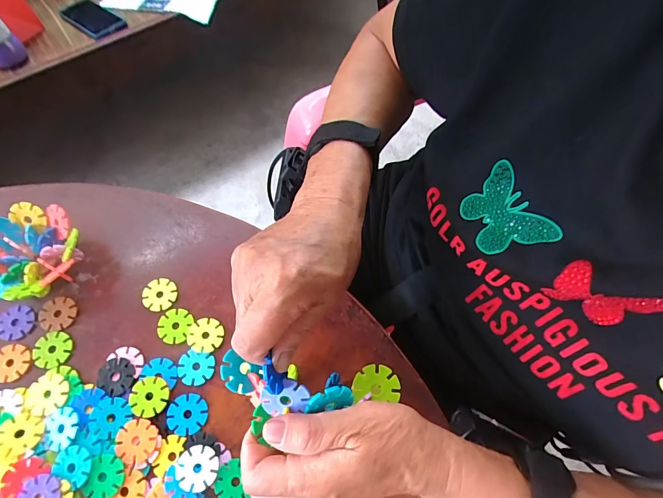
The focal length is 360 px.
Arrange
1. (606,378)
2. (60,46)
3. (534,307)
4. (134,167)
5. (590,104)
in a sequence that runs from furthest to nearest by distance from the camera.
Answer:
(134,167) > (60,46) > (534,307) > (606,378) > (590,104)

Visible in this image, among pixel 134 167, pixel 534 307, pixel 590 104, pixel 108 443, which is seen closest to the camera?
pixel 590 104

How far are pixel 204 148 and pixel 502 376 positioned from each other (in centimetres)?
98.8

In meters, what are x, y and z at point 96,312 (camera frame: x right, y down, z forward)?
(-0.219, 0.060, 0.330)

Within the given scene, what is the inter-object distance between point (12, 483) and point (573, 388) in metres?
0.405

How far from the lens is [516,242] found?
219 millimetres

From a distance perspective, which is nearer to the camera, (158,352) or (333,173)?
(333,173)

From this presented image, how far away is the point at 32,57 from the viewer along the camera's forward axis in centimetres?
72.8

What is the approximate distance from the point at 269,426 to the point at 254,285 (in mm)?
85

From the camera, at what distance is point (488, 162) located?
0.731 feet

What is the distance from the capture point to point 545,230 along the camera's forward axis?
0.208 metres

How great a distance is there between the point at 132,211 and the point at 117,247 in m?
0.041

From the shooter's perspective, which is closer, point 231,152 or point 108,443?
point 108,443

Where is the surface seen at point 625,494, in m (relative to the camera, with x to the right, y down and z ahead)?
(0.178, 0.149, 0.209)

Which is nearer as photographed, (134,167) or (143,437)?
(143,437)

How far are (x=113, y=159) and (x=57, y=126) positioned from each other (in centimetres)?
14.3

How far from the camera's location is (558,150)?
0.196 meters

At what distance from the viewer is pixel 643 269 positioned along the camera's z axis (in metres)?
0.172

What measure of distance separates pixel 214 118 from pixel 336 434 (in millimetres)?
1037

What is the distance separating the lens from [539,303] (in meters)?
0.232

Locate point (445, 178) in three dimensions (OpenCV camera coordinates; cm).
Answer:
(8.0, -4.9, 25.1)

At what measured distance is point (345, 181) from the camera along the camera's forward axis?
246 mm

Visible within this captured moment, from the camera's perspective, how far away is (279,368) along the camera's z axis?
0.204 meters
